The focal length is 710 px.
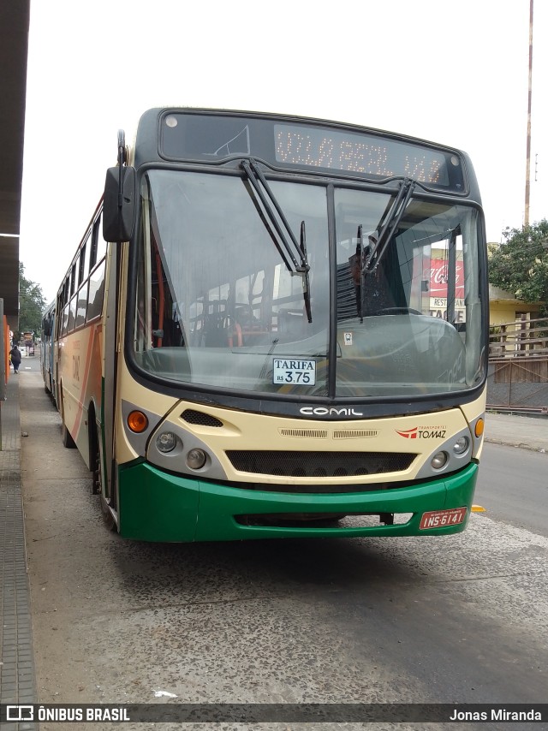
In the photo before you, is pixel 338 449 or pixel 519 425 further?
pixel 519 425

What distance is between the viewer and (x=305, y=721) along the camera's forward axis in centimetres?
321

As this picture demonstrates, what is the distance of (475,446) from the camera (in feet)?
17.0

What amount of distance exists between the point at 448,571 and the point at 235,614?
74.3 inches

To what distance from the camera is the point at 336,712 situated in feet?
10.8

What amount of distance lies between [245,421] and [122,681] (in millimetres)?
1651

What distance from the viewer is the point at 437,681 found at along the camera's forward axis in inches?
142

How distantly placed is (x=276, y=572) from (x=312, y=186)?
9.30 ft

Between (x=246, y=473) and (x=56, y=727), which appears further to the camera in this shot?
(x=246, y=473)

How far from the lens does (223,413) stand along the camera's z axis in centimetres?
448

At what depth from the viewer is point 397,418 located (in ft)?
15.7

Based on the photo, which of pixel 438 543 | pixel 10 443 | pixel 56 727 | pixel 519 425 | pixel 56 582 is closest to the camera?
pixel 56 727

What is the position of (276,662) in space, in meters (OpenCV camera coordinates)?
(0.02, 1.57, 3.77)

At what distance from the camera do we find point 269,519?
15.4ft

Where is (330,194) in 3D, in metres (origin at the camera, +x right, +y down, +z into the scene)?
(0.39, -1.18, 4.91)

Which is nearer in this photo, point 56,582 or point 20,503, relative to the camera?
point 56,582

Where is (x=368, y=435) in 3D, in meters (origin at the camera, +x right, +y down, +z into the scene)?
(0.62, 0.46, 4.69)

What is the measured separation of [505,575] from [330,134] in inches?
139

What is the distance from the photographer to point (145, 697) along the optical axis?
134 inches

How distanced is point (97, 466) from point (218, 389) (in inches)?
108

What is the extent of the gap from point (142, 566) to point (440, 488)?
7.67 feet

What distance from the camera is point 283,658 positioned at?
3.81m

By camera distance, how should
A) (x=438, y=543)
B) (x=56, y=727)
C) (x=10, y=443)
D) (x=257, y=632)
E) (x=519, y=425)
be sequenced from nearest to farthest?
(x=56, y=727) → (x=257, y=632) → (x=438, y=543) → (x=10, y=443) → (x=519, y=425)
